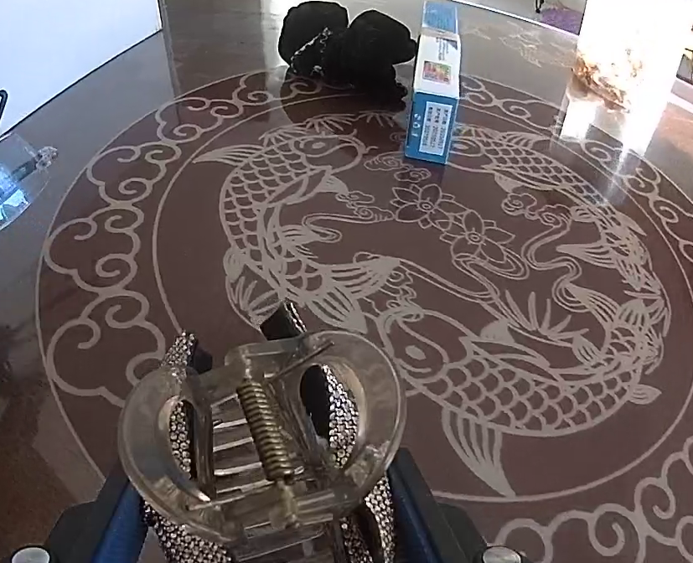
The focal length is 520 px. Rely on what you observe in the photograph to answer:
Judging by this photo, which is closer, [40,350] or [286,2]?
[40,350]

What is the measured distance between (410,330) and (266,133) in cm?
14.2

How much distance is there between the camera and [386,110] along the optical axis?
0.956 feet

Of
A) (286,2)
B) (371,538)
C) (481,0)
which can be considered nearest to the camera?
(371,538)

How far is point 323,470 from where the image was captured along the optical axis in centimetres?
9.0

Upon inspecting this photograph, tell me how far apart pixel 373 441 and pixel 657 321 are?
171 millimetres

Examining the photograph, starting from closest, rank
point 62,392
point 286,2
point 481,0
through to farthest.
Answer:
point 62,392 → point 286,2 → point 481,0

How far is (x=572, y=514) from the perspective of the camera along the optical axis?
5.62 inches

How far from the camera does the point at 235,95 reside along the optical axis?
29.7 cm

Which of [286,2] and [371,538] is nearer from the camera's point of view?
[371,538]

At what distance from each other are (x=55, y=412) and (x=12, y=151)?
99 mm

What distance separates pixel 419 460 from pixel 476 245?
0.10m

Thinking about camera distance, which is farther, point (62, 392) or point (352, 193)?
point (352, 193)

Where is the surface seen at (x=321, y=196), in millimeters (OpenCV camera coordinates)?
(-11, -39, 233)

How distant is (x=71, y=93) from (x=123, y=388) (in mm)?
249

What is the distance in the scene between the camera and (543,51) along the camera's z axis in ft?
1.29

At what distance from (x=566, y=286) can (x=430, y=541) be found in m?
0.15

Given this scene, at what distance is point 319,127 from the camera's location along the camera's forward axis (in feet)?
0.90

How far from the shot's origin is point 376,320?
0.19 metres

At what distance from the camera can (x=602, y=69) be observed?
13.81 inches

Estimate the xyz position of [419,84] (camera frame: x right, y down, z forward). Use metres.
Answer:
(0.037, -0.093, 0.231)

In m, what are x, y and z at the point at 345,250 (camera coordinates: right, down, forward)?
(0.000, -0.013, 0.211)

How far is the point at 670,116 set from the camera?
34.6cm
